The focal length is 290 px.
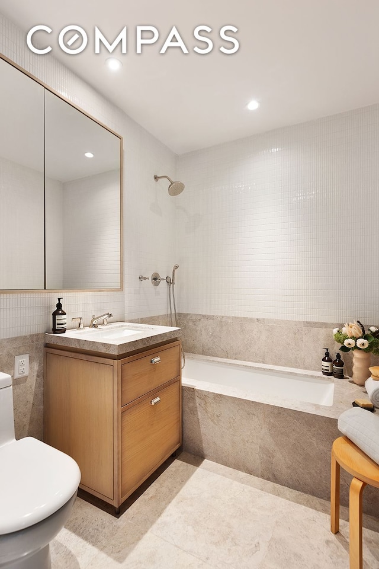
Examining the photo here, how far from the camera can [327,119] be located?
7.90 feet

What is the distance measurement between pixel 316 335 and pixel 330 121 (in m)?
1.78

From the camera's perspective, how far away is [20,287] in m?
1.62

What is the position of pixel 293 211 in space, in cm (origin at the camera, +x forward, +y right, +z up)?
(253, 91, 64)

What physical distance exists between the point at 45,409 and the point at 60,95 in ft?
6.39

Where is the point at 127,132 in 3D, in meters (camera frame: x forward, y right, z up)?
(2.41, -0.52, 1.27)

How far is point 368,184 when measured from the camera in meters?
2.27

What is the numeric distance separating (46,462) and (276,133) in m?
2.87

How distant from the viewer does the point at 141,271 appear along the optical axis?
261 cm

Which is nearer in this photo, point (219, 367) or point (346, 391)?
point (346, 391)

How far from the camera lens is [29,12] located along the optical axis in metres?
1.52

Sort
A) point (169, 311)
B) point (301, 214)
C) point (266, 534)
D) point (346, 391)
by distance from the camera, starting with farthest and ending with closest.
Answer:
point (169, 311)
point (301, 214)
point (346, 391)
point (266, 534)

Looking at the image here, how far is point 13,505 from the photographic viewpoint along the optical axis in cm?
92

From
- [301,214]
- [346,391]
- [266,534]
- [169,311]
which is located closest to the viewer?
[266,534]

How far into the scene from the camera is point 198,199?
299 cm

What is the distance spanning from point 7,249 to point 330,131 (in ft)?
8.36

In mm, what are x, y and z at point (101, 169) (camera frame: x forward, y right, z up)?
(2154, -656, 855)

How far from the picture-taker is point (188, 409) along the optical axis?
81.5 inches

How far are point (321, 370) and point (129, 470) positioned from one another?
168 cm

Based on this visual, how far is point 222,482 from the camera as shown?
5.83ft

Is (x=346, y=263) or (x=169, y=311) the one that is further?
(x=169, y=311)

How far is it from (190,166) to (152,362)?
2.17 meters

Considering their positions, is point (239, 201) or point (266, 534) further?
point (239, 201)
